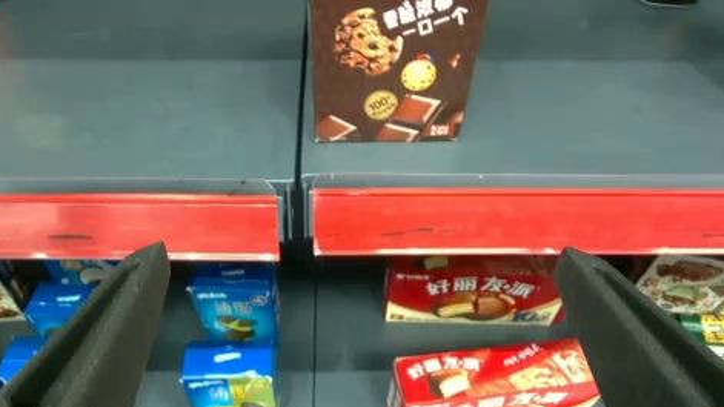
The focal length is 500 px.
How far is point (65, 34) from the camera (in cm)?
42.2
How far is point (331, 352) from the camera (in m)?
0.717
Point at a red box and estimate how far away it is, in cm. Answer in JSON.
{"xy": [477, 392], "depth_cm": 56.5}
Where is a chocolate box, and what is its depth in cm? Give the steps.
Pixel: (395, 48)
Opposite edges: (314, 71), (472, 71)
Apparent size = 472 − 314 = 158 px
True size ≈ 10.1 cm
Depth = focal length × true size / apparent size = 500 × 10.1 / 158 = 32.0 cm
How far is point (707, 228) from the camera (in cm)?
32.3
